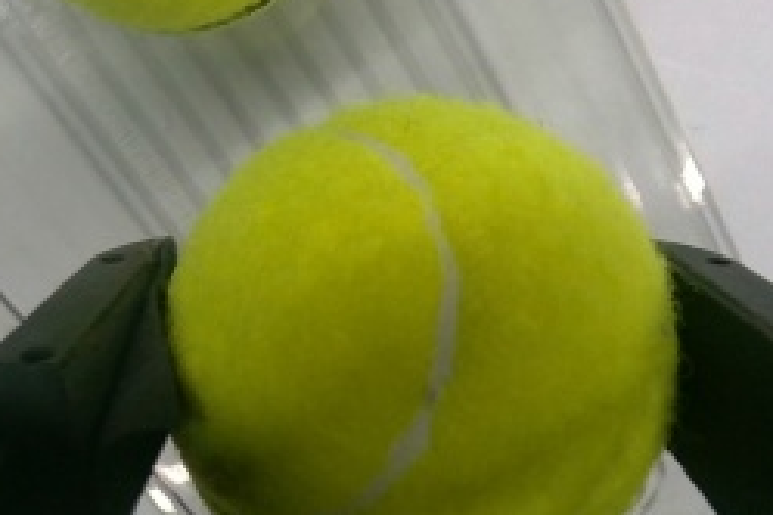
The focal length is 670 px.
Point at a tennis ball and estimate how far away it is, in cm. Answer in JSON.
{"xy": [423, 342], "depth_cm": 7.5}
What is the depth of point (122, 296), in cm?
8.8
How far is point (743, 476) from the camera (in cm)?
8.3
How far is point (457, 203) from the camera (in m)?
0.077
